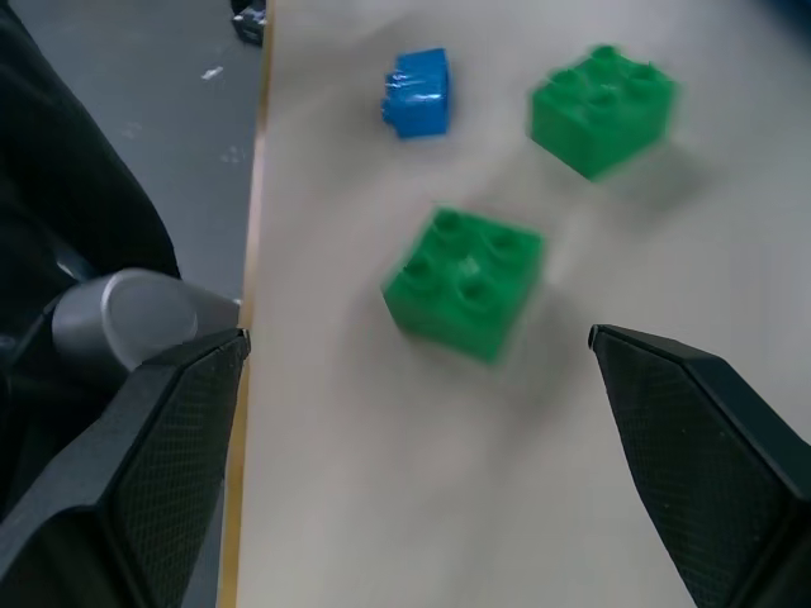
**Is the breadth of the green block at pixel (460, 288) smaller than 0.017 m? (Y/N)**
N

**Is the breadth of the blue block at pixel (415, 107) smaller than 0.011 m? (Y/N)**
N

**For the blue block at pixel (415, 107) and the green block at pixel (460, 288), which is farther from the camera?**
The blue block is further away.

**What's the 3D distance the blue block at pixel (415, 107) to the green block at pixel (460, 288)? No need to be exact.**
I get 9 cm.

